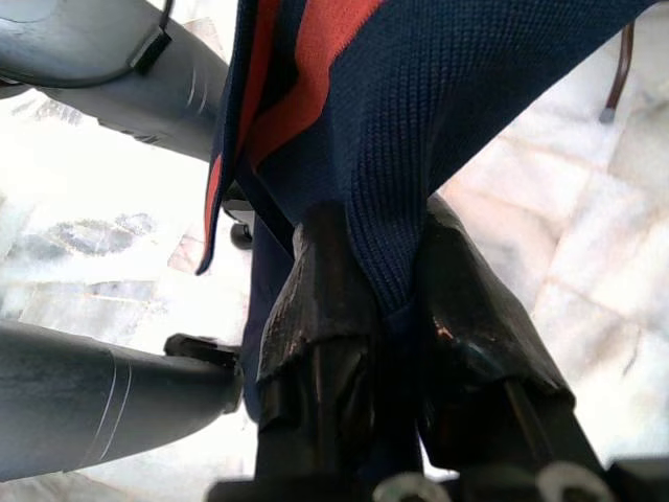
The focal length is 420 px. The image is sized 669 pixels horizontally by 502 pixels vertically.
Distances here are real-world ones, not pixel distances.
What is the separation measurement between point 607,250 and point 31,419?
0.95m

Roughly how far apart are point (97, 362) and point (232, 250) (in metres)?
0.55

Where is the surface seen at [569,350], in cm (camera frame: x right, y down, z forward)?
(44.2, 19.4, 79.4)

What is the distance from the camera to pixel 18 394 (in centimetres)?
23.5

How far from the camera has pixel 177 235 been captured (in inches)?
33.55

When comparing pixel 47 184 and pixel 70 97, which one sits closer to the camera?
pixel 70 97

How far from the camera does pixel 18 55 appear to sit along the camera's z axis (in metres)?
0.23

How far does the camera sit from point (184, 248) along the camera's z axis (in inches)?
33.14

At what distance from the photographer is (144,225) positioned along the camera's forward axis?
86.7cm

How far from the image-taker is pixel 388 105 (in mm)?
61

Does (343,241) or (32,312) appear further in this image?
(32,312)

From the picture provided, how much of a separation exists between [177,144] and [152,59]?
0.272 ft

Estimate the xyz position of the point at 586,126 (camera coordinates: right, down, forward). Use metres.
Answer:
(0.573, -0.277, 0.955)

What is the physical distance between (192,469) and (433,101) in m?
0.87

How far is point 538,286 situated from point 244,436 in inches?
25.12

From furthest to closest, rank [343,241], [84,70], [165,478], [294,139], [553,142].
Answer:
[553,142]
[165,478]
[84,70]
[294,139]
[343,241]

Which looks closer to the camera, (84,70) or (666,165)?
(84,70)

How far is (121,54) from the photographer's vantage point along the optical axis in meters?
0.26

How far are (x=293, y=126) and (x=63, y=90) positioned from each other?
0.742ft

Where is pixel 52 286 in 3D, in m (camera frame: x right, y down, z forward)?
(-0.567, 0.077, 0.846)

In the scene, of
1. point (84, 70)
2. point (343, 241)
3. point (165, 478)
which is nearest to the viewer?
point (343, 241)

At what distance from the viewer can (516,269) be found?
0.86 m

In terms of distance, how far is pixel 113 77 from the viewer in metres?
0.27
